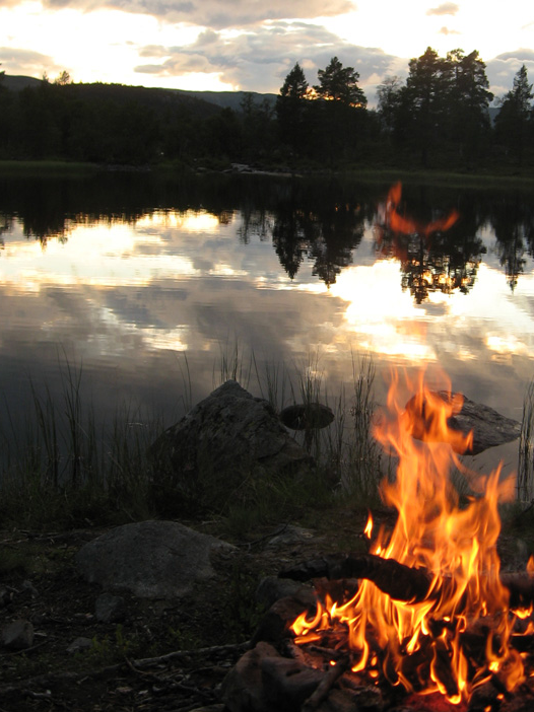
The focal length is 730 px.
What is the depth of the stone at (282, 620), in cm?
435.5
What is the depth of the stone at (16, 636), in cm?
454.3
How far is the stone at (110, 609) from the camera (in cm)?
500.0
